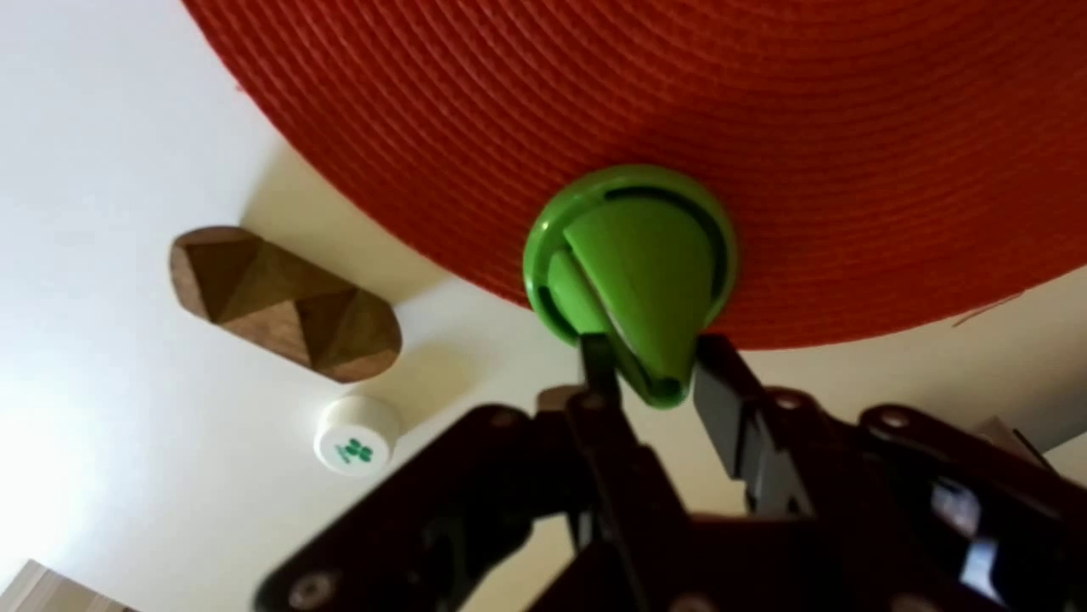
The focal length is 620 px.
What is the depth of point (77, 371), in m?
0.237
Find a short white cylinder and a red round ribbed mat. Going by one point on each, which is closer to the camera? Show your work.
Short white cylinder: at (353, 428), depth: about 23.6 cm
Red round ribbed mat: at (408, 93), depth: about 18.5 cm
Depths: 18.5 < 23.6
Closer: red round ribbed mat
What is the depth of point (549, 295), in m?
0.206
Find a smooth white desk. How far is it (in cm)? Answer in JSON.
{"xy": [102, 171], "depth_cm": 19.5}
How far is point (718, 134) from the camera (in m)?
0.193
